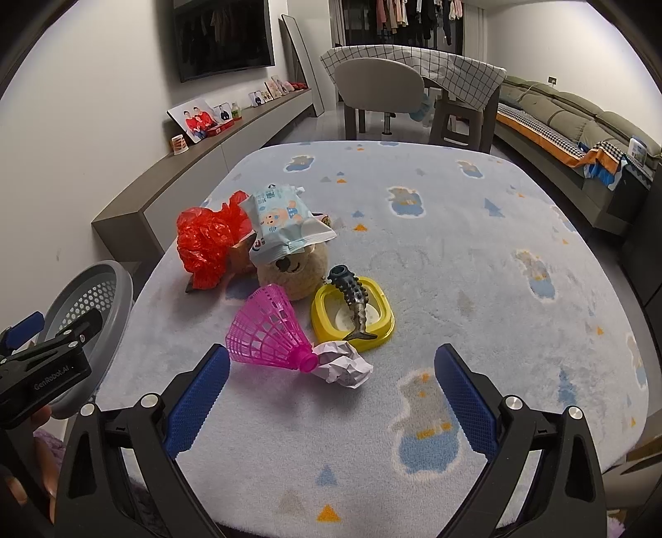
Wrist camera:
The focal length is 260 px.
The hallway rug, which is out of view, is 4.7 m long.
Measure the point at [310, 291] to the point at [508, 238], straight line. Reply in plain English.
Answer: Roughly 283 mm.
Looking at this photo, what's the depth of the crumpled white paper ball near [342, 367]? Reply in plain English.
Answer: Somewhere near 163 mm.
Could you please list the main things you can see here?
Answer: Red plastic bag, plush toy, light blue packet, pink shuttlecock-like item, yellow ring-shaped item, crumpled paper, dark knobbly toy, grey basket, TV, sofa
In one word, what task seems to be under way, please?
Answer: Tidying
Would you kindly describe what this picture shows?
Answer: A gripper with two blue-padded jaws faces a small pile of mixed objects on a pale patterned cover, with a living room behind.
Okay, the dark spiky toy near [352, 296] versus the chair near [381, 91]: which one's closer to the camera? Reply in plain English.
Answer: The dark spiky toy.
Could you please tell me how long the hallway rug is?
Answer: The hallway rug is 4.7 m long.
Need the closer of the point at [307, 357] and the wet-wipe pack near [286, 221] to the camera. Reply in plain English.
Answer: That's the point at [307, 357].
